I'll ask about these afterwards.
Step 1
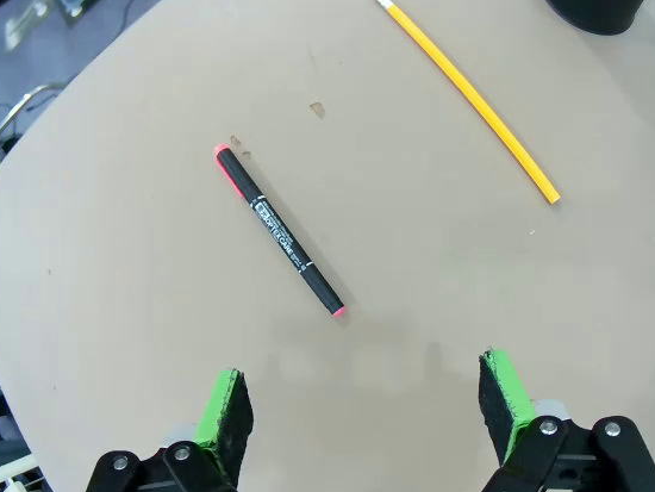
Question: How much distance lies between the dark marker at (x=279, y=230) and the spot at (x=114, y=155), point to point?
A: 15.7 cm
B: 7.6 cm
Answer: A

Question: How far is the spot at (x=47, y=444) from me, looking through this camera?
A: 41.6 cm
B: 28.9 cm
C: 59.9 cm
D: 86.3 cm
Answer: B

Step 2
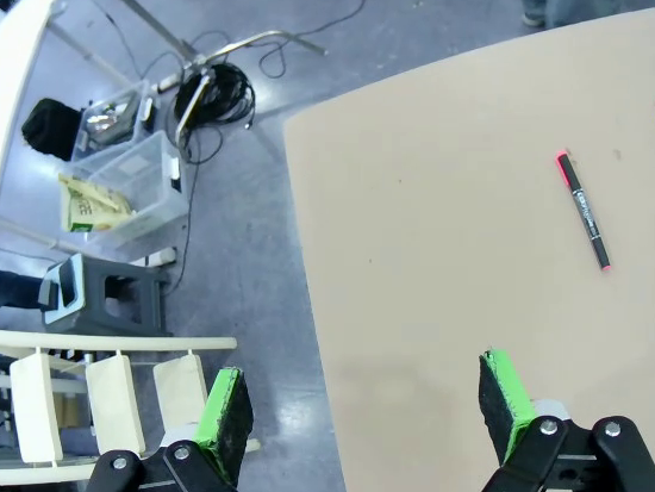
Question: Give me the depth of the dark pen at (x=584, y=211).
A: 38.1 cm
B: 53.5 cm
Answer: A

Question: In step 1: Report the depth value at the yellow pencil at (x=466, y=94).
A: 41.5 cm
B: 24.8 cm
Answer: B

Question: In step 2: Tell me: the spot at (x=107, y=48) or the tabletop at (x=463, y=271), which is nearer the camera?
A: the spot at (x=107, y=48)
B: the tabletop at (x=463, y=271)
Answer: B

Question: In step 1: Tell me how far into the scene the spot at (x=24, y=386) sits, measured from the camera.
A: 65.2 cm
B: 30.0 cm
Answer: B

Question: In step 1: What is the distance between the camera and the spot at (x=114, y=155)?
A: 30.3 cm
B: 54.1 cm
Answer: A

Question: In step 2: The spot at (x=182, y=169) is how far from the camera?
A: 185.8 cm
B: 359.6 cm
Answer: A

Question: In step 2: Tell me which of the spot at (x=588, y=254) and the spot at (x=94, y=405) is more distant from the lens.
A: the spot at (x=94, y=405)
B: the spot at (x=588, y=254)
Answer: A

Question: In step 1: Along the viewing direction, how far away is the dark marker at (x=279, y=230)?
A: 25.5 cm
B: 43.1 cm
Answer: A

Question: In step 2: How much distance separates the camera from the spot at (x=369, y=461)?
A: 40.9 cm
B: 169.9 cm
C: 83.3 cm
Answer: A

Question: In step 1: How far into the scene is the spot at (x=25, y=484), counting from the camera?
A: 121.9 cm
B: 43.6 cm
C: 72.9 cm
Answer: A

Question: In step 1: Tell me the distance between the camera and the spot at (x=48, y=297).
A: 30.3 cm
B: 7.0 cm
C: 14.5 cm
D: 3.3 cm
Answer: A

